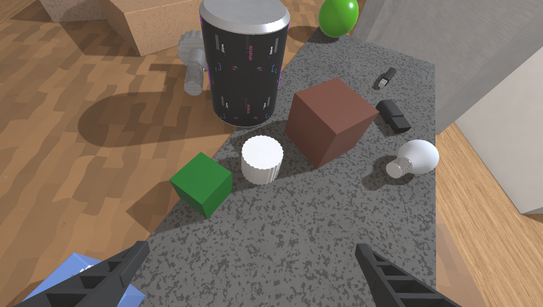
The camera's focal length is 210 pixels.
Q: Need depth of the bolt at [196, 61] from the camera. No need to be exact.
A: roughly 25 cm
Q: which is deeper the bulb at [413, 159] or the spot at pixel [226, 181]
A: the bulb at [413, 159]
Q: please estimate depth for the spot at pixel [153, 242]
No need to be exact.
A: roughly 16 cm
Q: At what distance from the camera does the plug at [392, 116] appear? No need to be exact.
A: roughly 26 cm
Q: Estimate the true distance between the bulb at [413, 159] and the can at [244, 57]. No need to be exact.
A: roughly 18 cm
